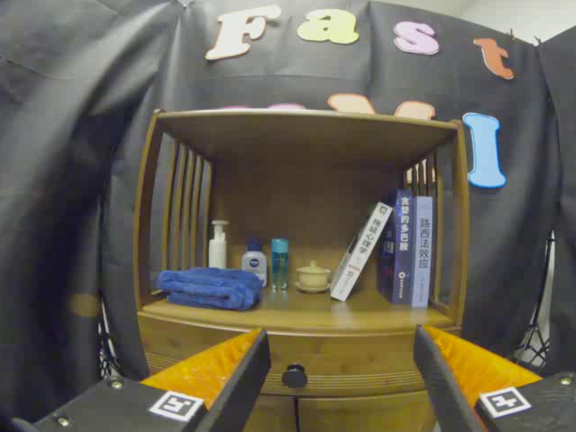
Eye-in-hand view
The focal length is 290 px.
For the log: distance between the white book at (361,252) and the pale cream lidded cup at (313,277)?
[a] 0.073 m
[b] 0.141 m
b

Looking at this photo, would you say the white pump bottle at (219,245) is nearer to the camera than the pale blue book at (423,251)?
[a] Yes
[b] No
b

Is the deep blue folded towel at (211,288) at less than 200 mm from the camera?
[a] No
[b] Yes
a

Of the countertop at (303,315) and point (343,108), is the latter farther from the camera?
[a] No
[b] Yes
b

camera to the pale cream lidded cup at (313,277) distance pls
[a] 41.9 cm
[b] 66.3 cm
b

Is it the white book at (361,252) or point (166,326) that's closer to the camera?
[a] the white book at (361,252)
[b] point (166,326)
b

